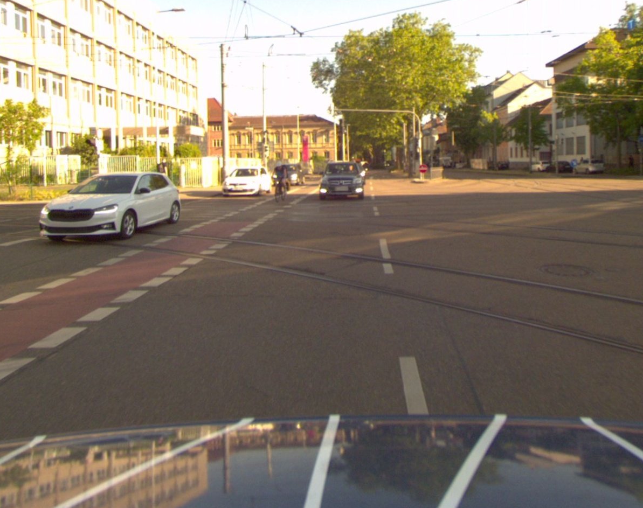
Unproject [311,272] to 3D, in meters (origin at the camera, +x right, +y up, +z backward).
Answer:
(-0.14, -0.25, -7.63)

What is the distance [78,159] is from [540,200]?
30.2 meters

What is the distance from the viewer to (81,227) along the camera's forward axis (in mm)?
9845

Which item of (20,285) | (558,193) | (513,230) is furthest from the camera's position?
(558,193)

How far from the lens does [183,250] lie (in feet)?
31.9

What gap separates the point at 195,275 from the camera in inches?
305

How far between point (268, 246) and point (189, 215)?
22.3ft

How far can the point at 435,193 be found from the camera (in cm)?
2150

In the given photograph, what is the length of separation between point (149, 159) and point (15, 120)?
1002cm

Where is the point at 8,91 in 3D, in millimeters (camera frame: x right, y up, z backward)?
(-24134, 12581, -37020)

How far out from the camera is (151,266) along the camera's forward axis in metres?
8.37

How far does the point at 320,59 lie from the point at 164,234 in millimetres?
64332

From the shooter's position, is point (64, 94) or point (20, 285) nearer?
point (20, 285)

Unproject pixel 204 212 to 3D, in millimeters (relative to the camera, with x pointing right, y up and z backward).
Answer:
(-4023, 1487, -16999)

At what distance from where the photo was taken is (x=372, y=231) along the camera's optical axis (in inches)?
434

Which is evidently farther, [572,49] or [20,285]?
[572,49]

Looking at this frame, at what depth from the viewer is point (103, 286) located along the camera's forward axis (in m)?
7.27

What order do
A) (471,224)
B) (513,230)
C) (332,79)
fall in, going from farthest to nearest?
1. (332,79)
2. (471,224)
3. (513,230)

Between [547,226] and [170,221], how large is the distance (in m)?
9.19

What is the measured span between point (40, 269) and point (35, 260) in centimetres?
78

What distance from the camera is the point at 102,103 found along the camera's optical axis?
2009 inches

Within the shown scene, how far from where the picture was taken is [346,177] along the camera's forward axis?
20.2m

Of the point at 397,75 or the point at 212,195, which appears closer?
the point at 212,195
